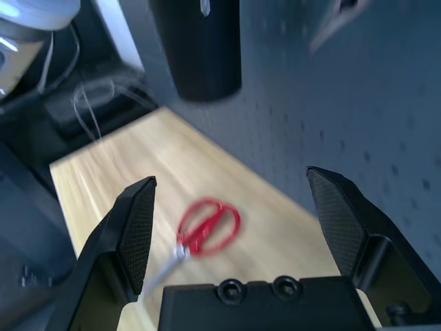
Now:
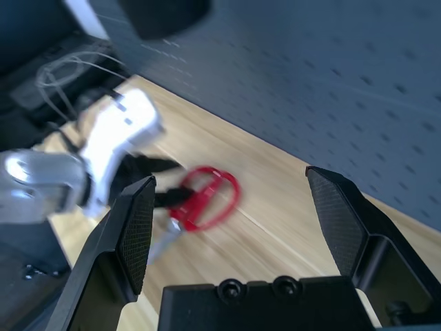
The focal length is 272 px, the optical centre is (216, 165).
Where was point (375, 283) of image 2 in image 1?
on the gripper
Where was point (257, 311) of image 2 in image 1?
on the gripper
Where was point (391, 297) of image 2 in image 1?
on the gripper
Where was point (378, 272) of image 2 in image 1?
on the gripper
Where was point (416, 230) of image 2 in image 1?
hidden
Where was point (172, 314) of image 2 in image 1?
on the gripper
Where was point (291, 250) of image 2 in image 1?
hidden
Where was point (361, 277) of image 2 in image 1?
on the gripper
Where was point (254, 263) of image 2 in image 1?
hidden
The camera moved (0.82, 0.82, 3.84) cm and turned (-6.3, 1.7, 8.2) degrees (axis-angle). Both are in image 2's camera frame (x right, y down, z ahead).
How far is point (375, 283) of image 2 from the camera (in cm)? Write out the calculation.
Match in image 1: it moves with the camera, so can't triangulate
Depth ≈ 8.4 cm
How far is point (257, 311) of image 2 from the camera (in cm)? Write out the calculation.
Match in image 1: it moves with the camera, so can't triangulate
Depth ≈ 5.8 cm
